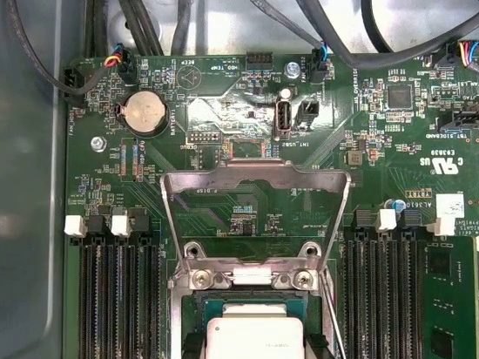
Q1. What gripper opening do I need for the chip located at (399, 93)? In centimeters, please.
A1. It's about 1.1 cm across.

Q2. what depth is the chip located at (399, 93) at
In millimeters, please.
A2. It's about 165 mm away.

